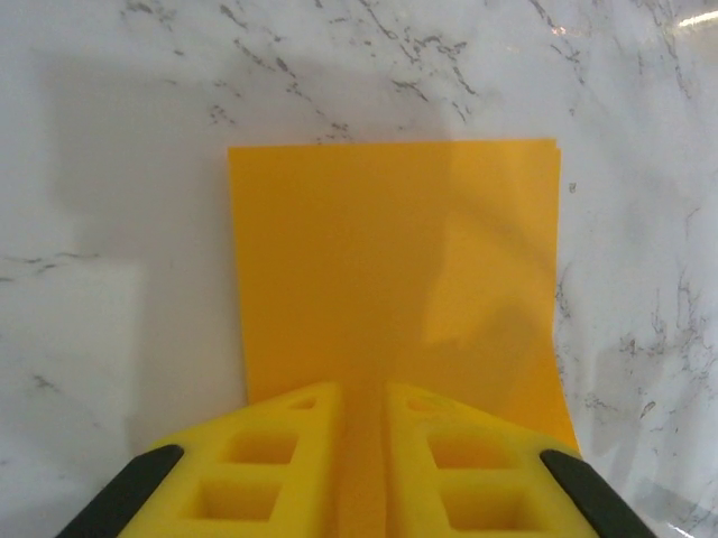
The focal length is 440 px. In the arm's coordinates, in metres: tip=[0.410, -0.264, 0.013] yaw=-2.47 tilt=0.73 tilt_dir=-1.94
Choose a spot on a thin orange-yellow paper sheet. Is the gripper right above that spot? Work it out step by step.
Thin orange-yellow paper sheet: at (397, 262)
Going straight down, the gripper lands at: (359, 402)
Offset right in the picture ≈ 0.010 m
Offset up in the picture ≈ 0.030 m
Picture right, in the arm's axes = (cos(yaw), sin(yaw)) = (cos(-2.47), sin(-2.47)) = (-0.783, -0.622)
Picture up, in the arm's axes = (-sin(yaw), cos(yaw)) = (0.622, -0.783)
Move = offset right × picture right + offset up × picture up = 0.010 × (-0.783, -0.622) + 0.030 × (0.622, -0.783) = (0.011, -0.030) m
New position = tip + move = (0.410, -0.264) + (0.011, -0.030) = (0.421, -0.294) m
Distance to move = √(0.011² + (-0.030)²) = 0.032 m
Lined up (within 0.02 m)? 0.032 ≥ 0.02, so no
